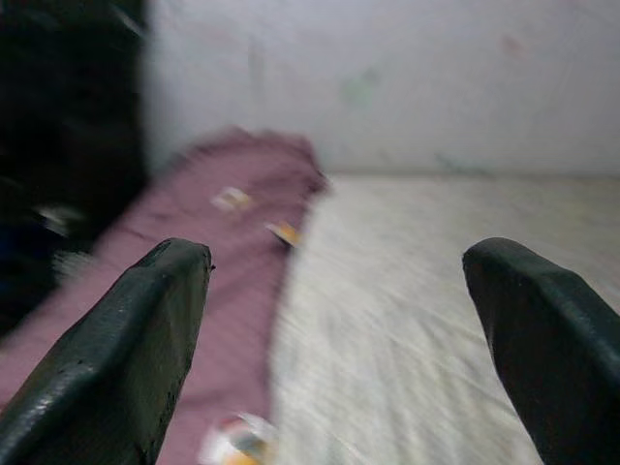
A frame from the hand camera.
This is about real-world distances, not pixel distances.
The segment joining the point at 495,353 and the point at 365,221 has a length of 87.8 centimeters.
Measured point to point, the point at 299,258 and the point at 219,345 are 29.6 centimeters apart.
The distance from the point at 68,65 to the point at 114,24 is 21.7 centimeters.
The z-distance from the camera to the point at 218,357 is 54.7 centimeters.
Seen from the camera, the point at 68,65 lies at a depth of 87.8 centimeters.
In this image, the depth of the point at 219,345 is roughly 56.9 centimeters.
